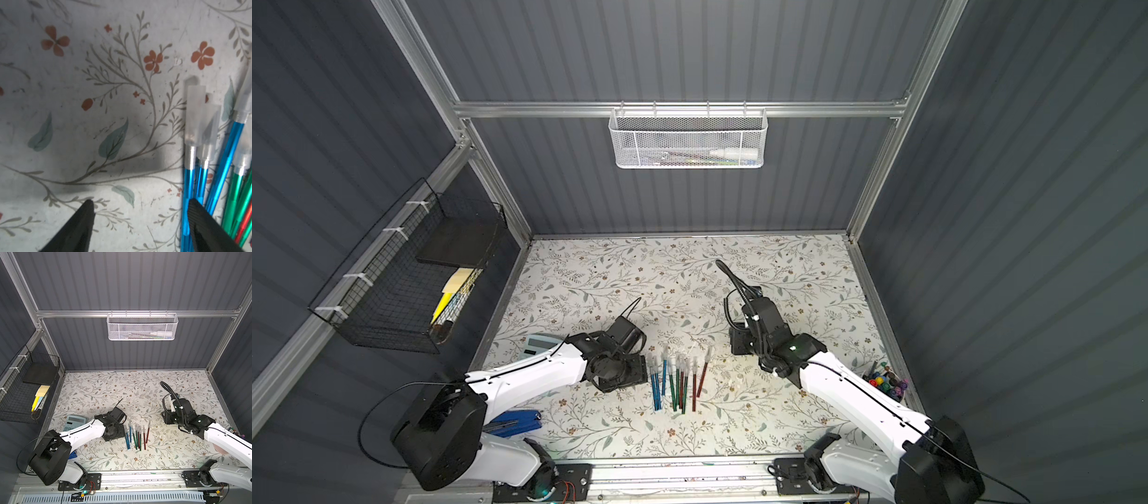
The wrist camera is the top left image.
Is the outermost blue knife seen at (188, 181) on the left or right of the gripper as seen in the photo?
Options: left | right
right
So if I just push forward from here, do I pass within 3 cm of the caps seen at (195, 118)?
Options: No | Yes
No
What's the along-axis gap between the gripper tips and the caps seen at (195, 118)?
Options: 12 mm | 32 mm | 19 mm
32 mm
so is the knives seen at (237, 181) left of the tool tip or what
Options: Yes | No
No
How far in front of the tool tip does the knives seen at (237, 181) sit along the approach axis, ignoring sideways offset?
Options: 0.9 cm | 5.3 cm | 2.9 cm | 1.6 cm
2.9 cm
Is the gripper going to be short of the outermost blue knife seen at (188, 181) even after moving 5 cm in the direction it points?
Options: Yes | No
No
